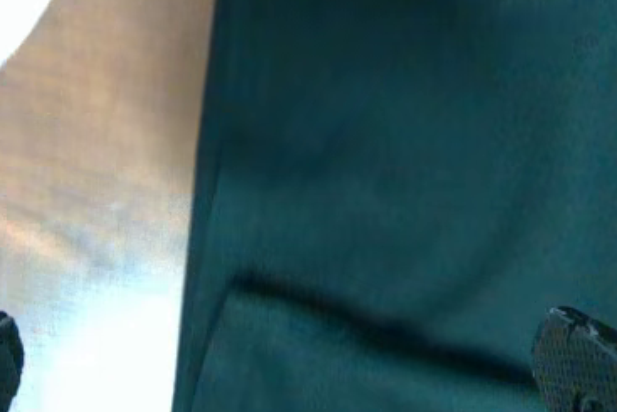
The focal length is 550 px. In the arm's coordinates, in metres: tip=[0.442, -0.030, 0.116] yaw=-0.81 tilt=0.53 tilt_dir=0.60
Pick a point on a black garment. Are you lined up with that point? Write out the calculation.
Black garment: at (508, 120)
Spot straight below the gripper: (248, 251)
Gap right in the picture: about 0.108 m
Gap up in the picture: about 0.054 m
Picture right, in the arm's axes = (cos(yaw), sin(yaw)) = (cos(-0.81), sin(-0.81)) = (0.689, -0.724)
Picture up, in the arm's axes = (-sin(yaw), cos(yaw)) = (0.724, 0.689)
Move = gap right * picture right + gap up * picture up = 0.108 * (0.689, -0.724) + 0.054 * (0.724, 0.689) = (0.114, -0.041) m
Goal = tip + move = (0.442, -0.030) + (0.114, -0.041) = (0.556, -0.071) m
Length of the move = sqrt(0.114^2 + (-0.041)^2) = 0.121 m
Lined up (within 0.02 m)? 0.121 >= 0.02, so no
